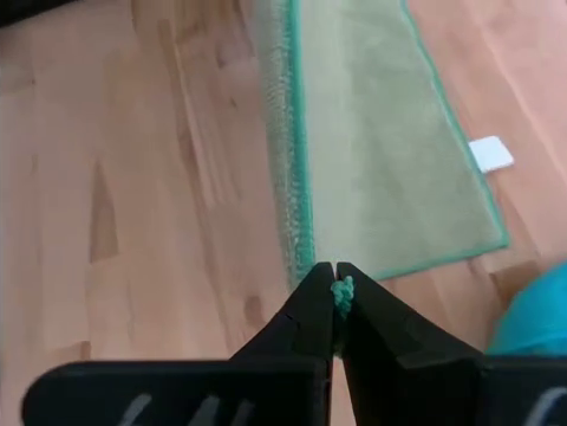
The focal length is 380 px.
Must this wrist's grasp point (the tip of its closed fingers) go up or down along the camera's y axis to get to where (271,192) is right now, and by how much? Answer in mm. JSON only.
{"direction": "up", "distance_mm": 38}

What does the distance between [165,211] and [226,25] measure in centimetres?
22.3

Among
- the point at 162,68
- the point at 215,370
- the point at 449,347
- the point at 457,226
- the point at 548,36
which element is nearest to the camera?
the point at 215,370

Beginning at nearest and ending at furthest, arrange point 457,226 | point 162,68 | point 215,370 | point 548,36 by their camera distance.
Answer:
point 215,370
point 457,226
point 548,36
point 162,68

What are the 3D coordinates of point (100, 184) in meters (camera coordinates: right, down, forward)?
(-0.188, -0.030, 0.403)

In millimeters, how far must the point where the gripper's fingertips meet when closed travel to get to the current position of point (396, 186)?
247

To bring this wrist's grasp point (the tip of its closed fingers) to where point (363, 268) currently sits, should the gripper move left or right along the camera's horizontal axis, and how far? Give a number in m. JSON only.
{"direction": "right", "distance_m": 0.052}

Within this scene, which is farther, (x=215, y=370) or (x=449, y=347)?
(x=449, y=347)

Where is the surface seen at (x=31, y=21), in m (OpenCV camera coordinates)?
(-0.319, -0.242, 0.496)

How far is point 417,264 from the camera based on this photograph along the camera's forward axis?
12.52 inches

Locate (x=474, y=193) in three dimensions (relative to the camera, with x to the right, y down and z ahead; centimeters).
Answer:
(16.6, -1.7, 32.6)

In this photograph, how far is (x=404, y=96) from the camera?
1.181ft

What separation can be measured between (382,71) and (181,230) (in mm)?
247

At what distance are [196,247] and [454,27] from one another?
0.337 m

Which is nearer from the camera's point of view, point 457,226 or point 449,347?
point 449,347

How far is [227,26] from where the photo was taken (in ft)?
1.426

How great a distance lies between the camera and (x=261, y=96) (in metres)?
0.397

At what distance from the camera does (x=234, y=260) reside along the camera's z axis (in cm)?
35.1

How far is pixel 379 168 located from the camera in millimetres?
342

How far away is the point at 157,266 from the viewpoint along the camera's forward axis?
14.31 inches

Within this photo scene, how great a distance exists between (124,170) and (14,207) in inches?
4.98

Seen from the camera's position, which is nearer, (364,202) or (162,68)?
(364,202)

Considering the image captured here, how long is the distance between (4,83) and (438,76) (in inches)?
19.70

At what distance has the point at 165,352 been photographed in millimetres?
338

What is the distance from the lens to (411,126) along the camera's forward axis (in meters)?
0.350

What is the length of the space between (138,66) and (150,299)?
263mm

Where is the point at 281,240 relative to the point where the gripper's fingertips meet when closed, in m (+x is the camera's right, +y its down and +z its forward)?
(-0.017, 0.006, 0.238)
